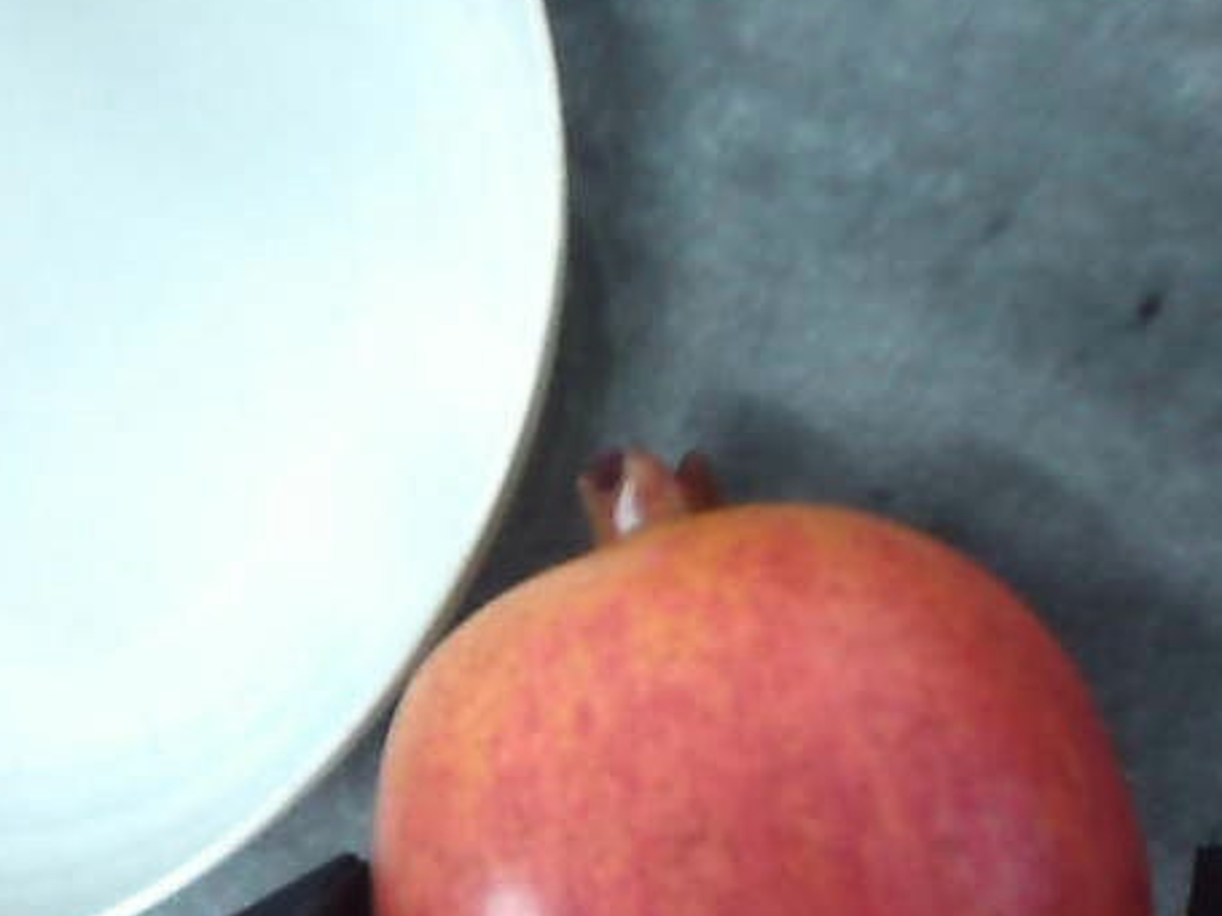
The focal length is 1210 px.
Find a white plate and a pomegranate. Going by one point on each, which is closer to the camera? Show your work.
White plate: at (237, 202), depth: about 19.1 cm
Pomegranate: at (764, 874), depth: about 9.2 cm
Depths: 9.2 < 19.1
Closer to the camera: pomegranate
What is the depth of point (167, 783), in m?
0.17
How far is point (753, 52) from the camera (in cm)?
17.8
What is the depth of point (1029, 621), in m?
0.12
